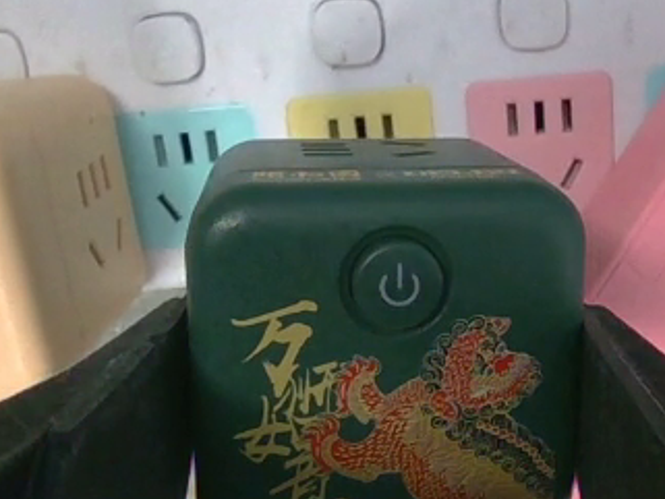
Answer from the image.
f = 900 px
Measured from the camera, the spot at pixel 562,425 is 5 inches away.
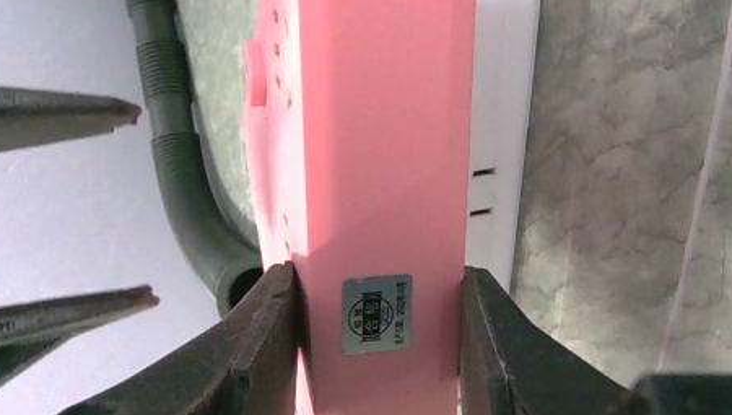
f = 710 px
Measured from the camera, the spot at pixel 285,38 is 5 inches away.
